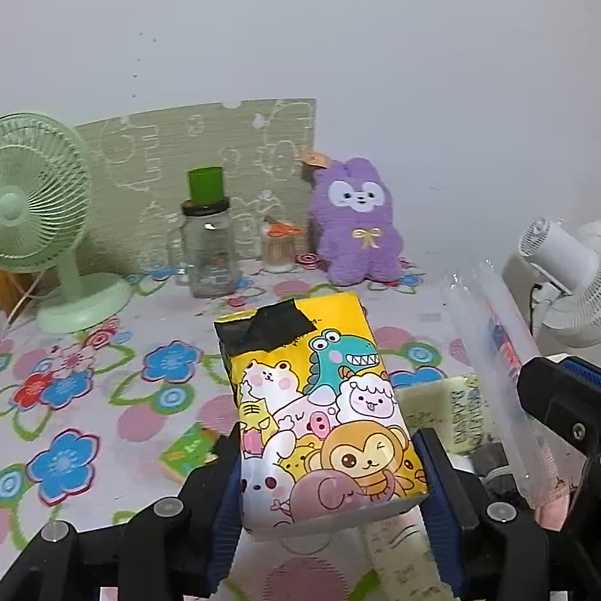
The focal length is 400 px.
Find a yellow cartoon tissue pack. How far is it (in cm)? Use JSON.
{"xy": [329, 458], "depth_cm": 9.8}
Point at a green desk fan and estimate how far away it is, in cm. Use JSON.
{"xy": [22, 183], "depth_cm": 33.7}
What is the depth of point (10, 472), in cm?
28.2
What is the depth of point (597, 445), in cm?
7.3
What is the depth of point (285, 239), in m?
0.621
